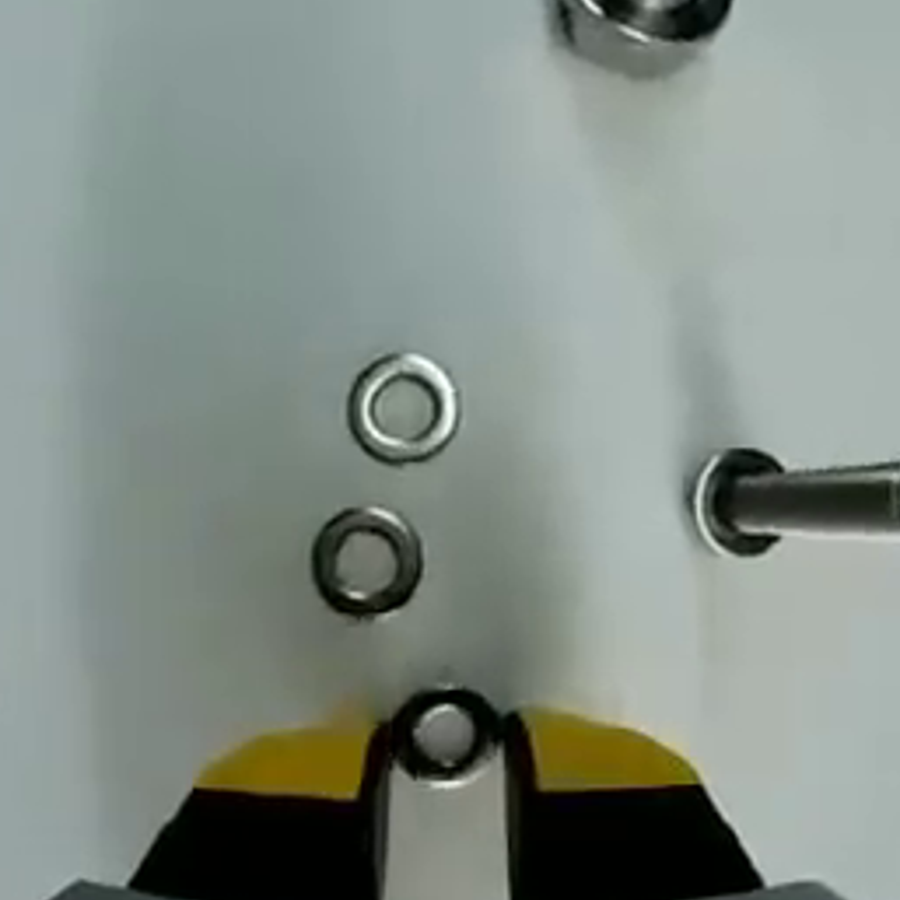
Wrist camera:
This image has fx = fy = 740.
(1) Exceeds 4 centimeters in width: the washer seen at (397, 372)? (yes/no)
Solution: No
